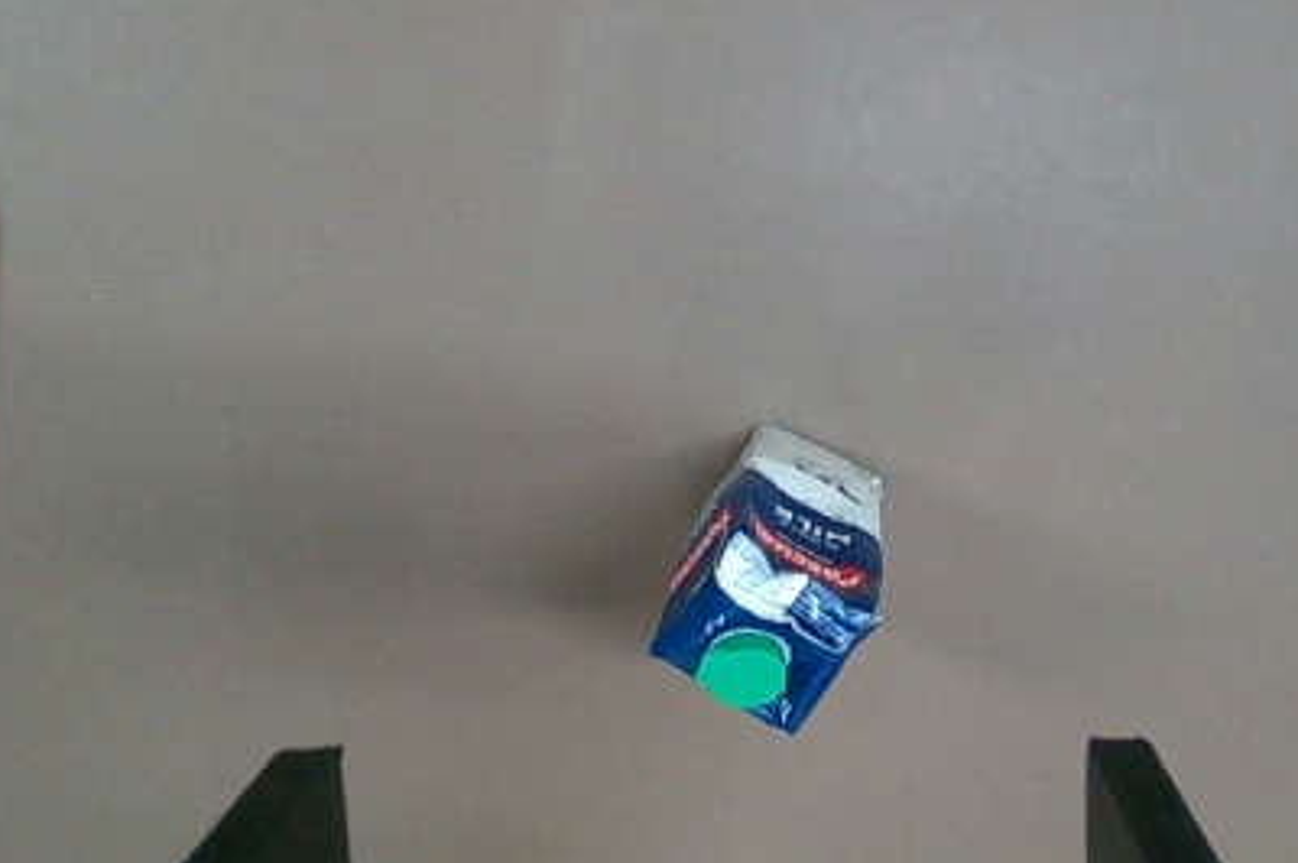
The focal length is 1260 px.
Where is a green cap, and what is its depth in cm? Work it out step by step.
Pixel: (744, 666)
Endpoints: (708, 649), (783, 686)
Span in the image = √((783 - 708)² + (686 - 649)²) = 84 px
Real span ≈ 3.3 cm
Depth = focal length · real span / span in the image = 1260 · 3.3 / 84 = 49.5 cm
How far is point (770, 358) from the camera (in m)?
0.675
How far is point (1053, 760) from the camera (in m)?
0.695
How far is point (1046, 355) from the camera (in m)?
0.679
